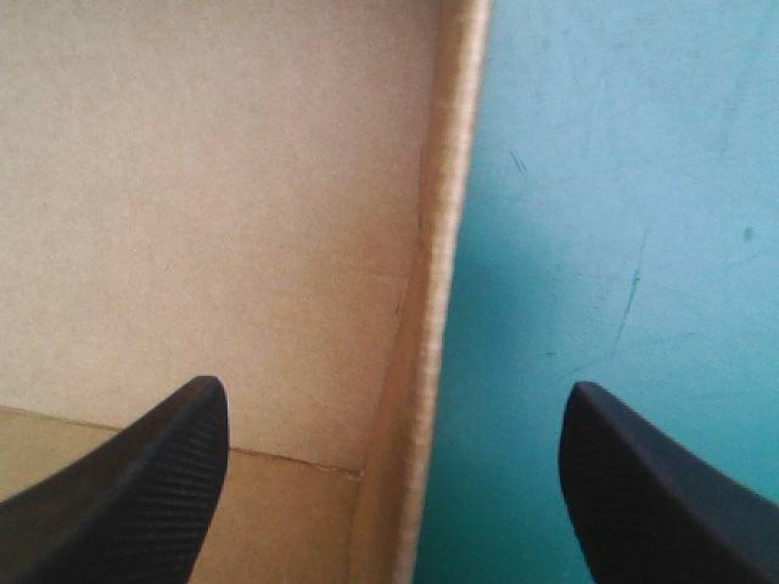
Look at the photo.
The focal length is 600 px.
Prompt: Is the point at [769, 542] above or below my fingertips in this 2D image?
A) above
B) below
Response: B

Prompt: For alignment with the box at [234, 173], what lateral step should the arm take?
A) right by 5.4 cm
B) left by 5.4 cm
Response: B

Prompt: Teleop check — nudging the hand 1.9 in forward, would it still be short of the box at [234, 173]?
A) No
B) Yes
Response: B

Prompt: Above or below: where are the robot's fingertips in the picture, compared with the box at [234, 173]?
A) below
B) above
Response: A

